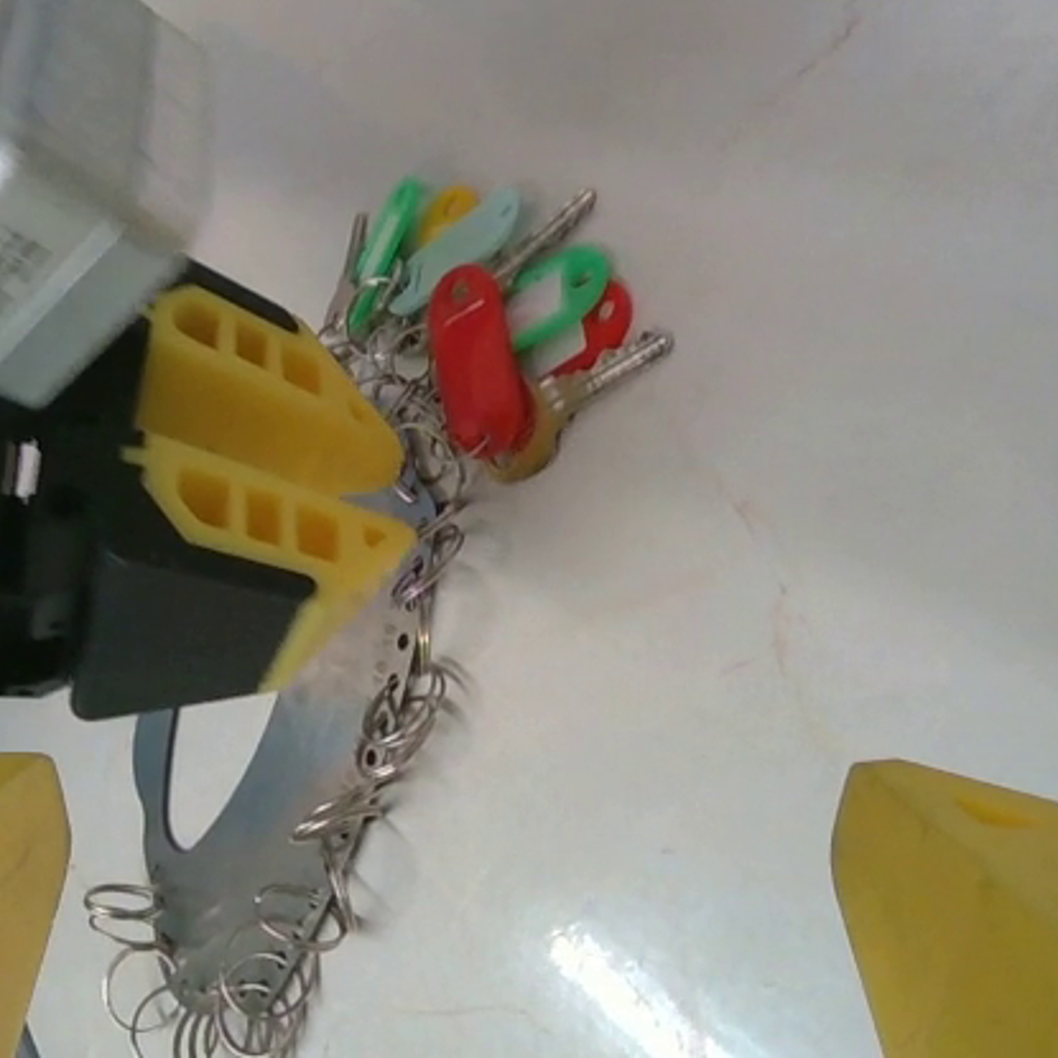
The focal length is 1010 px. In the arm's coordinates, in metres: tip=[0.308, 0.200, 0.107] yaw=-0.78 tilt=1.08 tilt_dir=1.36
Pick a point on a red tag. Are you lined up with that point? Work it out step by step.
Red tag: at (483, 393)
Where the gripper would land, going straight down: (880, 819)
Gap right in the picture ≈ -0.072 m
Gap up in the picture ≈ 0.092 m
Picture right, in the arm's axes = (cos(yaw), sin(yaw)) = (cos(-0.78), sin(-0.78)) = (0.711, -0.703)
Picture up, in the arm's axes = (-sin(yaw), cos(yaw)) = (0.703, 0.711)
Move = gap right * picture right + gap up * picture up = -0.072 * (0.711, -0.703) + 0.092 * (0.703, 0.711) = (0.013, 0.116) m
Target = tip + move = (0.308, 0.200) + (0.013, 0.116) = (0.321, 0.316) m
Distance to move = sqrt(0.013^2 + 0.116^2) = 0.117 m
Lined up (within 0.02 m)? 0.117 >= 0.02, so no
